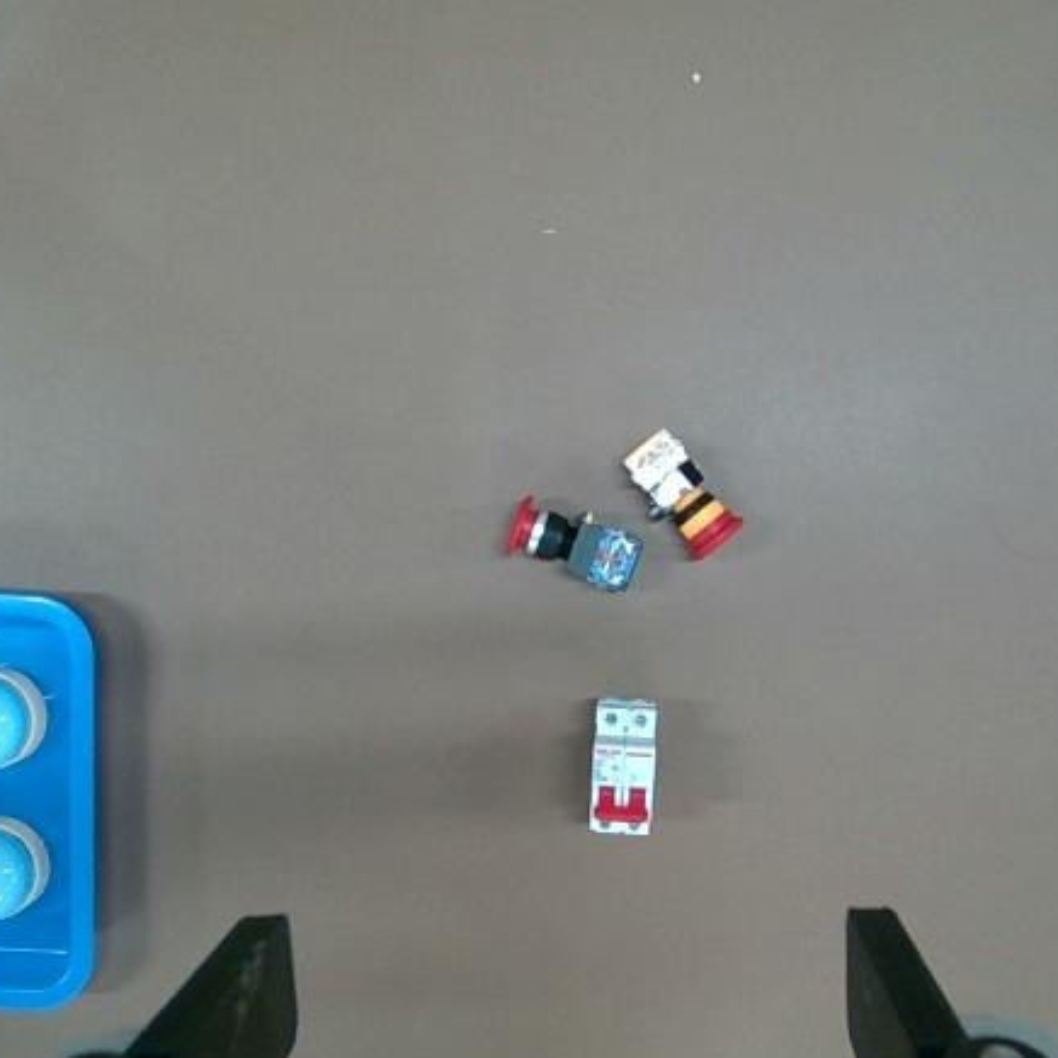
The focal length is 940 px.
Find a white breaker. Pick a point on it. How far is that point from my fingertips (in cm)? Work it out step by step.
Where the fingertips would meet: at (569, 927), depth ~ 16.4 cm
White breaker: at (627, 768), depth ~ 53.7 cm
Forward = object depth - fingertip depth = 53.7 - 16.4 = 37.3 cm
Right of the fingertips ~ 0.8 cm
Down from the fingertips ~ 4.4 cm
Distance = sqrt(forward**2 + right**2 + down**2) = sqrt(37.3**2 + 0.8**2 + 4.4**2) = 37.6 cm
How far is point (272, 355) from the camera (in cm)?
58.2
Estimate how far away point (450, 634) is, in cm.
59.6
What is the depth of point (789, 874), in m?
0.609
